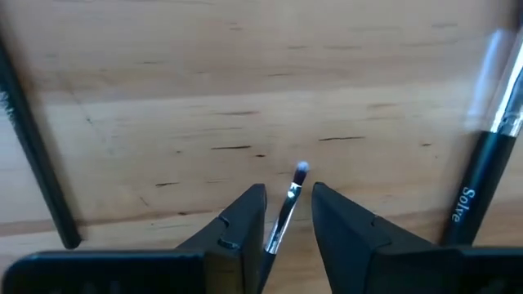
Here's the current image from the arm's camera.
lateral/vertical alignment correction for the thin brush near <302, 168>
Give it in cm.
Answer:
Right by 0.3 centimeters, up by 1.1 centimeters
